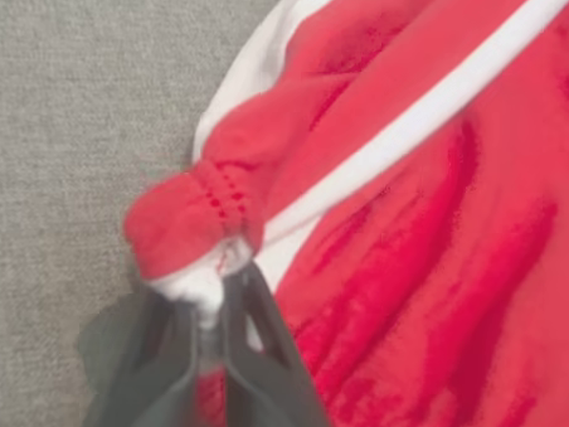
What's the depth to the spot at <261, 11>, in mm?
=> 203 mm
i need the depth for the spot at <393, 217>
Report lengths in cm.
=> 15.5 cm
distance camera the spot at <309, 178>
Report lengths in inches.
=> 5.2 in
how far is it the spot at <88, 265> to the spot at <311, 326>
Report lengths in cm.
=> 5.0 cm
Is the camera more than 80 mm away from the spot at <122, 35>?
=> Yes
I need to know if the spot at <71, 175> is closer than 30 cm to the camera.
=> Yes
